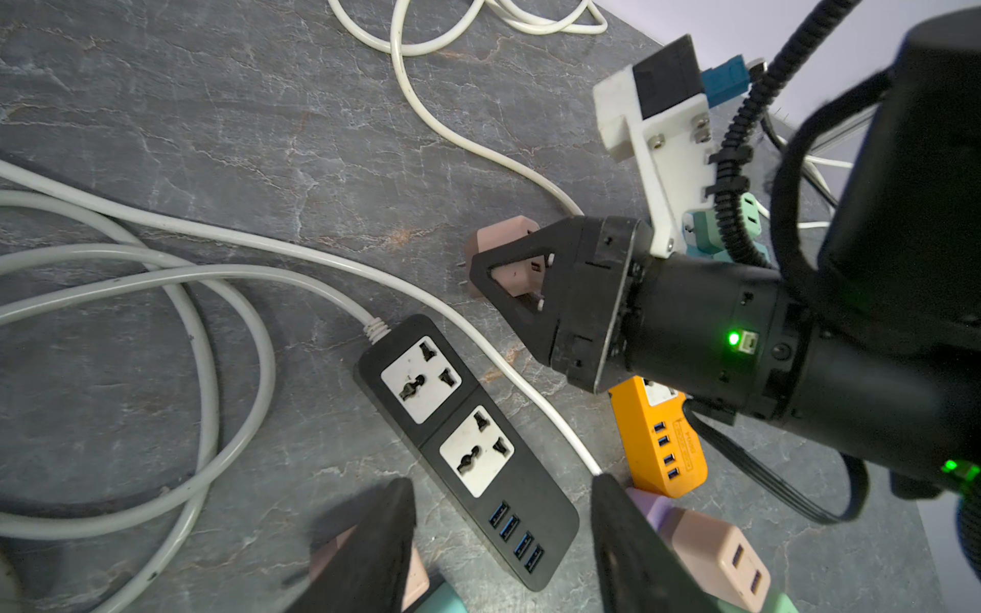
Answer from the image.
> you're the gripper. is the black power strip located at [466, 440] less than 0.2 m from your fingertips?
Yep
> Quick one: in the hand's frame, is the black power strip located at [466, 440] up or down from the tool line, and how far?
Down by 0.066 m
